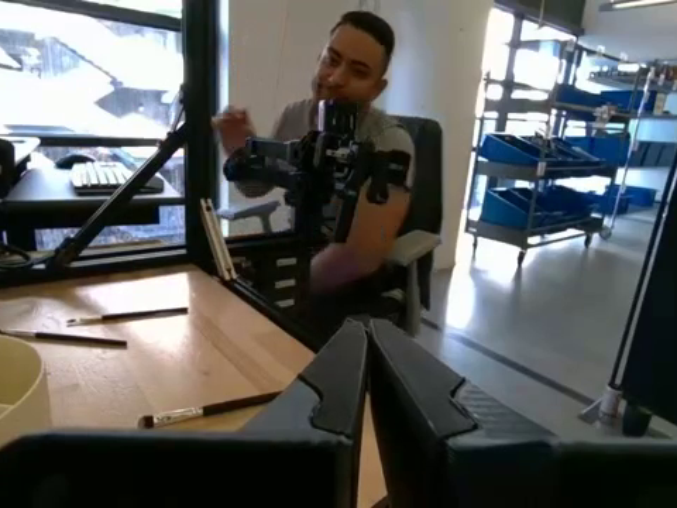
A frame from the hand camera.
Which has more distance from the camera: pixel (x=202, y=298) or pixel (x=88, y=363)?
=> Pixel (x=202, y=298).
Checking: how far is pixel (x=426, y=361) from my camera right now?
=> 0.080 meters.
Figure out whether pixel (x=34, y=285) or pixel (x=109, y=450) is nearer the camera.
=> Pixel (x=109, y=450).
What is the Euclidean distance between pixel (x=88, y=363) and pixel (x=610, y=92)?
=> 4.781 meters.
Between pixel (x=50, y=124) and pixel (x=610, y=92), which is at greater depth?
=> Pixel (x=610, y=92).
